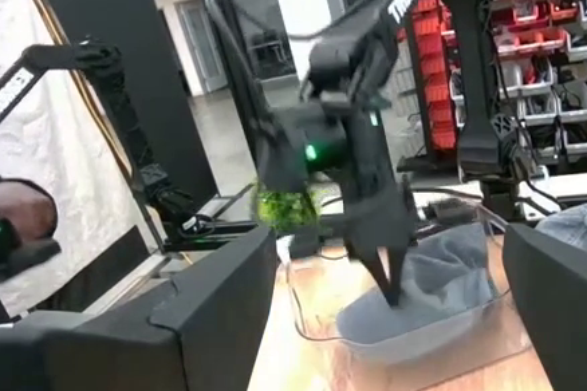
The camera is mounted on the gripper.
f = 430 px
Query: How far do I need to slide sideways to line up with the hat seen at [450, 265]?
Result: 10 cm right
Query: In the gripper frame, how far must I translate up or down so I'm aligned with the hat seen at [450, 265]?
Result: 21 cm down
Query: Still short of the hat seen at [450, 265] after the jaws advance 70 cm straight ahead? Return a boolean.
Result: false
